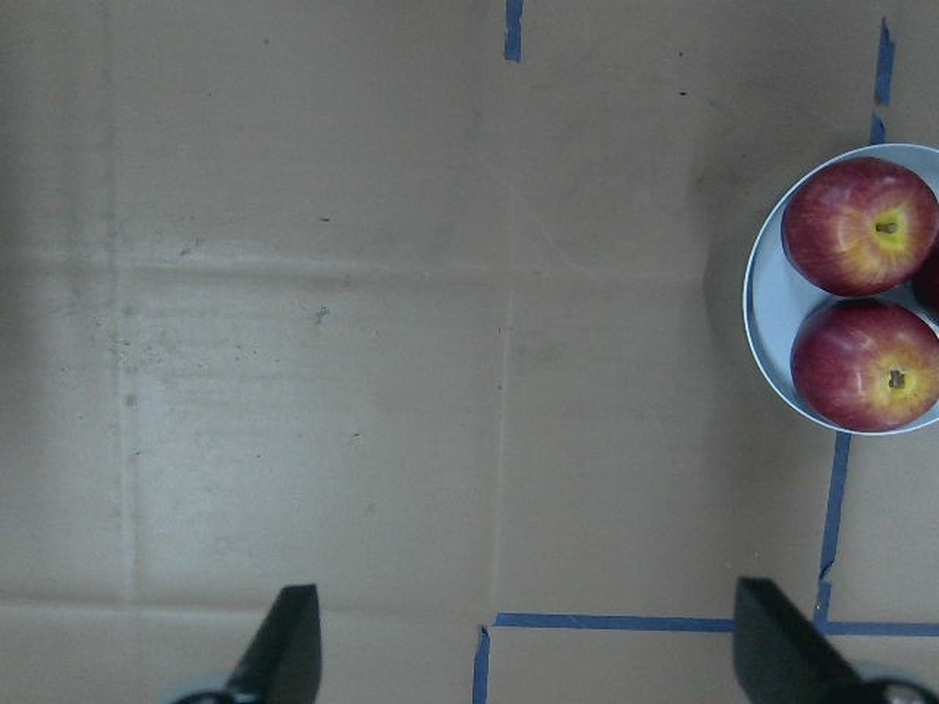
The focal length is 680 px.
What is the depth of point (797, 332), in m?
0.44
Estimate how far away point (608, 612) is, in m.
0.47
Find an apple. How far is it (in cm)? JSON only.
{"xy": [861, 219], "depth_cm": 36.7}
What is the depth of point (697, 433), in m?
0.45
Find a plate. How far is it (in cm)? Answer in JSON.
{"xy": [781, 297], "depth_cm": 43.4}
